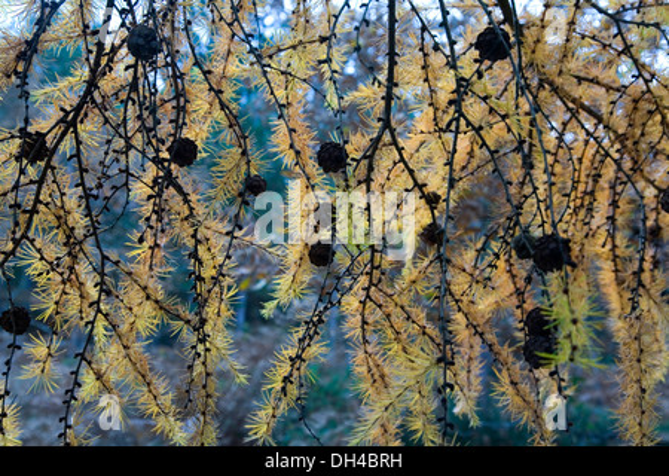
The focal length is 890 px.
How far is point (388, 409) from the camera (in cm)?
78.9
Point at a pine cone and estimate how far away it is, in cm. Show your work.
Pixel: (552, 253)
Edge pixels: (534, 250), (570, 256)
Apparent span = √((570 − 534)² + (256 − 250)²) = 36 px
True span ≈ 2.6 cm
Depth = focal length × true span ÷ apparent span = 890 × 2.6 ÷ 36 = 64.3 cm
